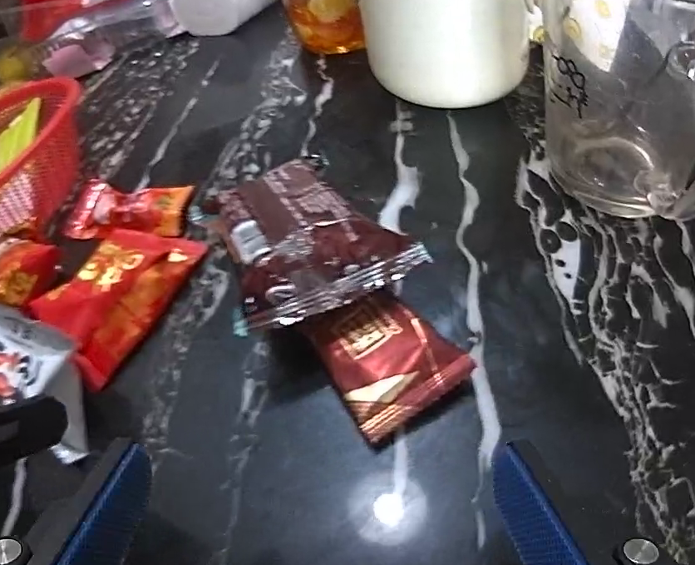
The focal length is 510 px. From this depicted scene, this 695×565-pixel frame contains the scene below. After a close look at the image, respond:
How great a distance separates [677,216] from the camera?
16.3 cm

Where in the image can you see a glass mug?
(633, 77)

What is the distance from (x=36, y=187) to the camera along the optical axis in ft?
0.800

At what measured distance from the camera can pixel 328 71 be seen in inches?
13.16

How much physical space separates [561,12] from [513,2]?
0.081 m

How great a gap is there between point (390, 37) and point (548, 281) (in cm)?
15.3

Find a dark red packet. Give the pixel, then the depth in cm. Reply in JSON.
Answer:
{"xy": [386, 357], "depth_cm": 16.8}

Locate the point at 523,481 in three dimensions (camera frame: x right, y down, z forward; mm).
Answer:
(38, 42, 100)

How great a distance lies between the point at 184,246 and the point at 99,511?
0.527 feet

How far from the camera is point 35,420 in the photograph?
0.462 ft

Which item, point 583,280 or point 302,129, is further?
point 302,129

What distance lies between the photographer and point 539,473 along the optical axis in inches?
3.92

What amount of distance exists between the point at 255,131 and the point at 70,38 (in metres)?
0.315

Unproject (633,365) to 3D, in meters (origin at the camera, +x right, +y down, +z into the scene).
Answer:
(0.103, 0.029, 0.162)

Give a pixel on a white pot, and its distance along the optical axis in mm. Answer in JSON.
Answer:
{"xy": [434, 2], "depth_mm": 219}

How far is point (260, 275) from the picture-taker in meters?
0.170

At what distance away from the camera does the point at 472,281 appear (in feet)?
0.650

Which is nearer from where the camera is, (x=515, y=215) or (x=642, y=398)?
(x=642, y=398)

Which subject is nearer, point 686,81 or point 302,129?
point 686,81

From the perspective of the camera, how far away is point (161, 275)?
0.696 ft
